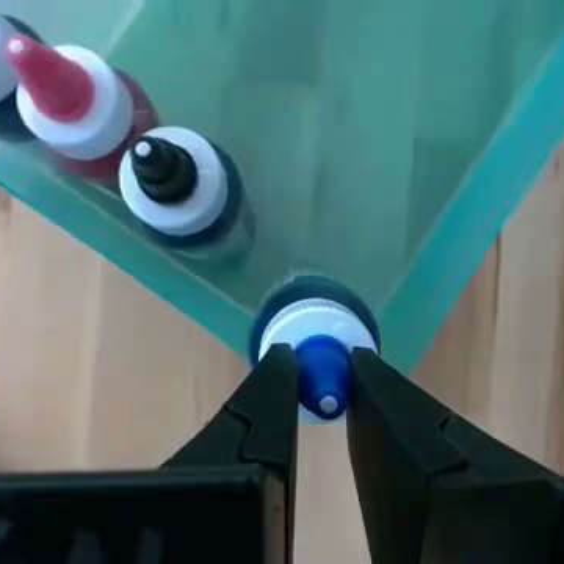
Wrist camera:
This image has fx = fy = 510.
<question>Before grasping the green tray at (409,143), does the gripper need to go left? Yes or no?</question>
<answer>No</answer>
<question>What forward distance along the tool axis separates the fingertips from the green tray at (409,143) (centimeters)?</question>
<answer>14.5 centimeters</answer>
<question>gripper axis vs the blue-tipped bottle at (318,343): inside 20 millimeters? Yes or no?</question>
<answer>Yes</answer>
